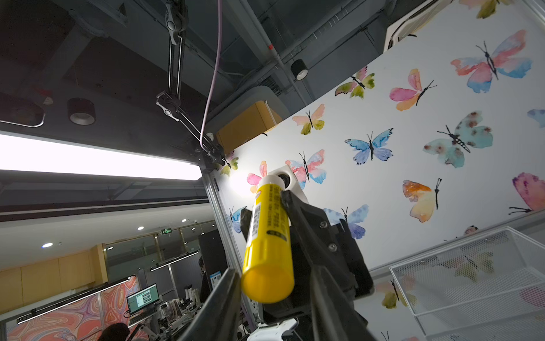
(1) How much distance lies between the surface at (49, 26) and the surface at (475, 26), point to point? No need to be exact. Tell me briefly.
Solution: Straight line: 265 centimeters.
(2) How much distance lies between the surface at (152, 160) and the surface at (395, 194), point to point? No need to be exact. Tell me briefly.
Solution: Straight line: 73 centimeters.
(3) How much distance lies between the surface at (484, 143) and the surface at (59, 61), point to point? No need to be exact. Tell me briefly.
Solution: Straight line: 236 centimeters.
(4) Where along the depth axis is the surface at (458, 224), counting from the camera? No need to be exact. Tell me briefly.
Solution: That's 52 centimeters.
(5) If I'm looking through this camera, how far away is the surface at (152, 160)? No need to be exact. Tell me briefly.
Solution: I'd estimate 58 centimeters.
